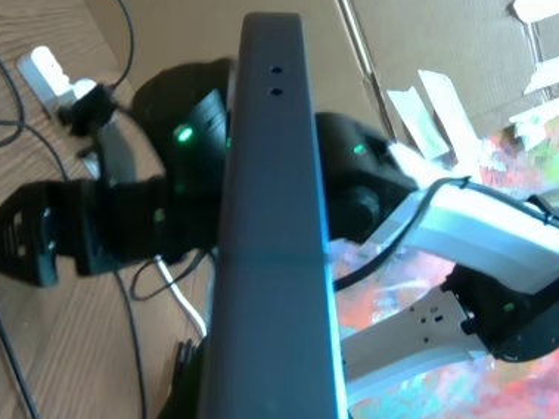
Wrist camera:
| the point at <148, 210> depth value | 30.9 cm |
| the point at <518, 369> vs the point at <512, 145> farther | the point at <518, 369> |
| farther target (the point at <49, 241>, the point at <283, 80>) | the point at <49, 241> |
| camera depth of the point at <177, 68> | 27.6 cm |
| sensor-to-point at <64, 309> distance | 45.7 cm |
